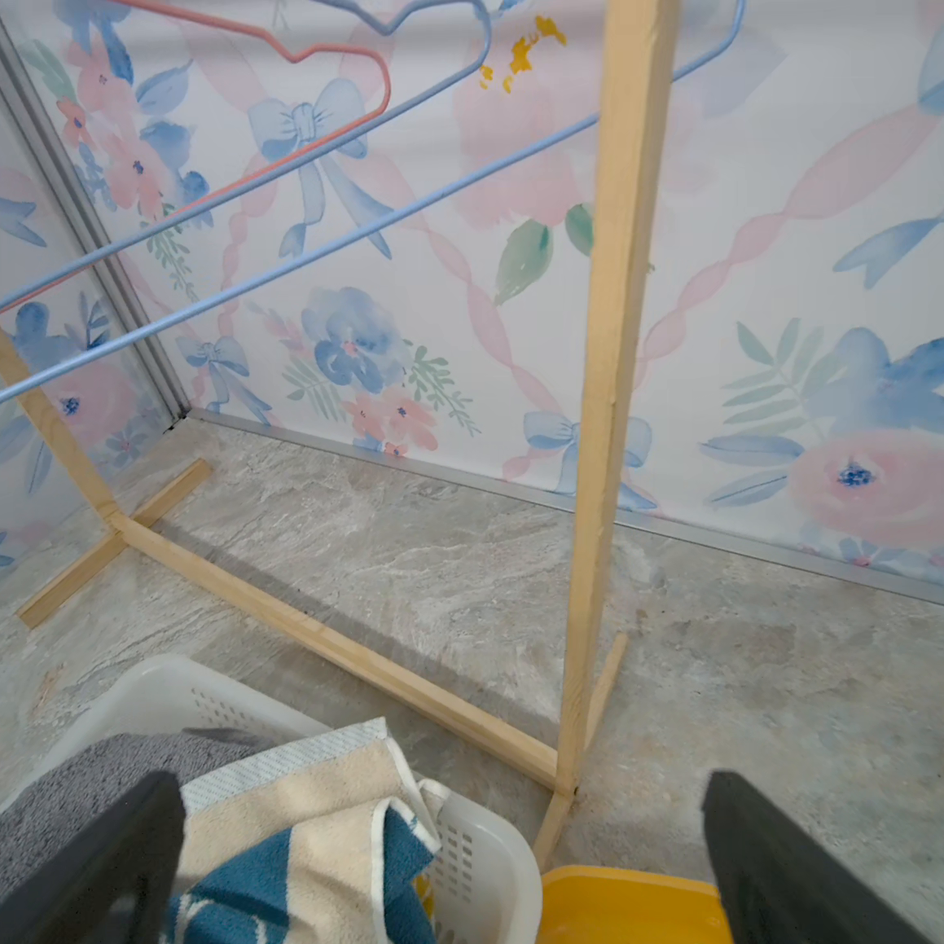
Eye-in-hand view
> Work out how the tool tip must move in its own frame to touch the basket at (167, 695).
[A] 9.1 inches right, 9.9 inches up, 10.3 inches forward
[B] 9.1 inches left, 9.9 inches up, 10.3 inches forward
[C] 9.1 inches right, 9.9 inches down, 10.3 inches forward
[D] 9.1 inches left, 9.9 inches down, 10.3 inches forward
D
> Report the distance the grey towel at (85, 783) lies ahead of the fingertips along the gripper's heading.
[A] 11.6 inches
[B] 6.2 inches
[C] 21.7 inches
B
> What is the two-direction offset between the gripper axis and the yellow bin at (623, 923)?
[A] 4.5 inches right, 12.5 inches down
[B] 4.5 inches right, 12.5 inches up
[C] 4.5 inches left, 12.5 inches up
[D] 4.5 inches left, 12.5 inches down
A
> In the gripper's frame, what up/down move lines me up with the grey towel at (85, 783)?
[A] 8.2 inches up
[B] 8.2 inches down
B
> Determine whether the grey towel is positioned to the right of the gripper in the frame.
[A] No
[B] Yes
A
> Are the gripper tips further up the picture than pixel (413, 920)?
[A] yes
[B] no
A
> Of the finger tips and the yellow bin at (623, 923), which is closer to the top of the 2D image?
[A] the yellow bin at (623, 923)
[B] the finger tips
B
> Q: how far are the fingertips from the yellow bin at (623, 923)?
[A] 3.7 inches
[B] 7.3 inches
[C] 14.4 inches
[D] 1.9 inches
C
